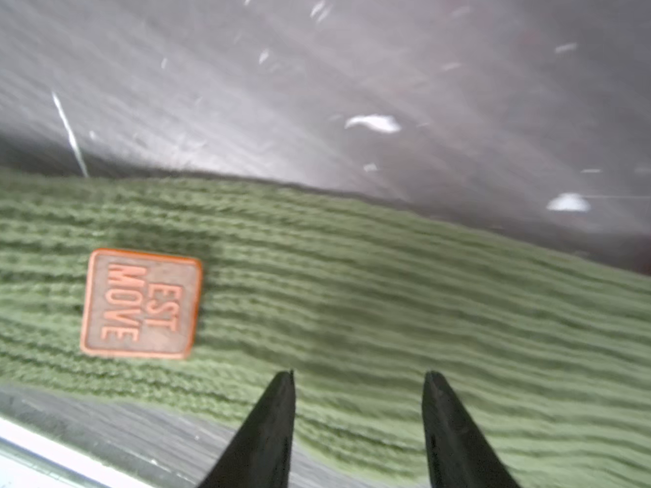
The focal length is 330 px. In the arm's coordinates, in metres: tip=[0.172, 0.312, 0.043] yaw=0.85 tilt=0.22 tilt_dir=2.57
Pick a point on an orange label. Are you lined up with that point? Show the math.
Orange label: pixel (141, 303)
Going straight down, the gripper lands at: (375, 340)
Offset right in the image ≈ -0.071 m
Offset up in the image ≈ 0.017 m
Image right, in the arm's axes = (cos(yaw), sin(yaw)) = (cos(0.85), sin(0.85)) = (0.660, 0.751)
Image up, in the arm's axes = (-sin(yaw), cos(yaw)) = (-0.751, 0.660)
Move = offset right × image right + offset up × image up = -0.071 × (0.660, 0.751) + 0.017 × (-0.751, 0.660) = (-0.060, -0.042) m
Target = tip + move = (0.172, 0.312) + (-0.060, -0.042) = (0.112, 0.270) m
Distance to move = √((-0.060)² + (-0.042)²) = 0.073 m
Lined up (within 0.02 m)? 0.073 ≥ 0.02, so no
